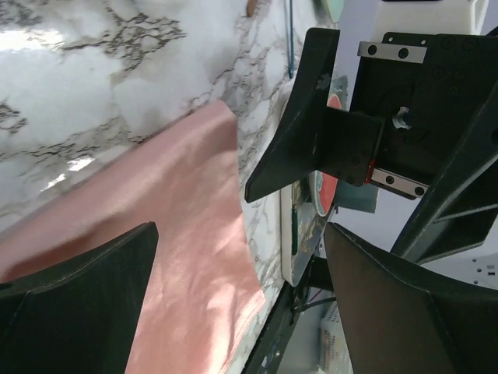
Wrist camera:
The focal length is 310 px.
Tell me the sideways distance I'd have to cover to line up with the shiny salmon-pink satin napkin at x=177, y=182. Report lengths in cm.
4.5 centimetres left
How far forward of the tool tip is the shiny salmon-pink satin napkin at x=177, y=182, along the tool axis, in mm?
approximately 59 millimetres
